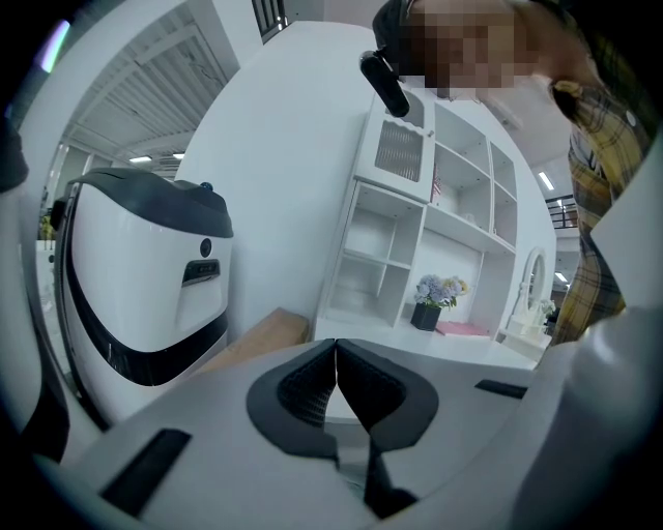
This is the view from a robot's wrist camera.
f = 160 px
Find the distance between the flower pot at [429, 305] and the camera.
595 millimeters
Okay, the spot at pixel [316, 193] versus the spot at pixel [395, 323]: which one's closer to the camera?
the spot at pixel [395, 323]
I need the actual distance from the spot at pixel [307, 326] to the flower pot at [429, 305], not the on-screen one.
528 millimeters
Guess how far the spot at pixel [313, 282] is from the lens.
755 millimeters
Depth estimate for the spot at pixel [390, 156], please.
489 millimeters
So how far away from us is the spot at pixel [226, 162] in this picture?
696 millimeters
Let me know the depth of the spot at pixel [454, 289].
478 millimeters
Could you check if the spot at pixel [307, 326] is closer to the camera than 250 millimeters?
nope
